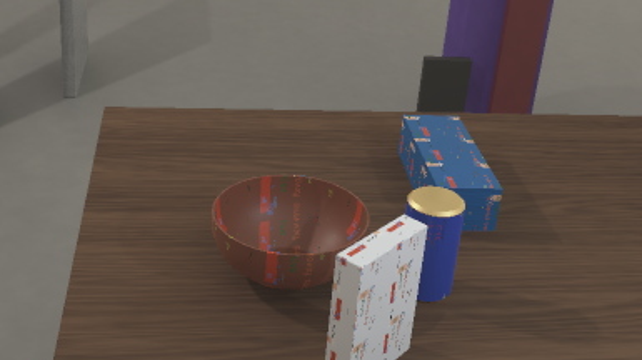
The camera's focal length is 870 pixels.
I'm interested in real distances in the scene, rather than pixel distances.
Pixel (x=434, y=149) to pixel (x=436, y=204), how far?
26.8 centimetres
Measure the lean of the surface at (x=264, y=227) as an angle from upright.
48 degrees
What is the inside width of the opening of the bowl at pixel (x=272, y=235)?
17.9 centimetres
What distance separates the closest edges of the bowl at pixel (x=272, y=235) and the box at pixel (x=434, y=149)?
12.6 centimetres
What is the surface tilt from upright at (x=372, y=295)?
0 degrees
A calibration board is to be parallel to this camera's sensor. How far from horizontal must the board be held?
62 degrees
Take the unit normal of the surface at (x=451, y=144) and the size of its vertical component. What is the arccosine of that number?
0 degrees
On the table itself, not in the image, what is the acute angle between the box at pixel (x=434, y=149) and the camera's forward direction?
9 degrees
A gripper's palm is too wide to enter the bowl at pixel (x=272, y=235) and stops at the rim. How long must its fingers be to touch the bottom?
7.6 centimetres
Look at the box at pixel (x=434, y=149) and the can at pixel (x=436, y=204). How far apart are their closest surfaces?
10.2 centimetres
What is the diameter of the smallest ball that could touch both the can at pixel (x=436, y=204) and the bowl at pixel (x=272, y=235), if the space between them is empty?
4.0 centimetres
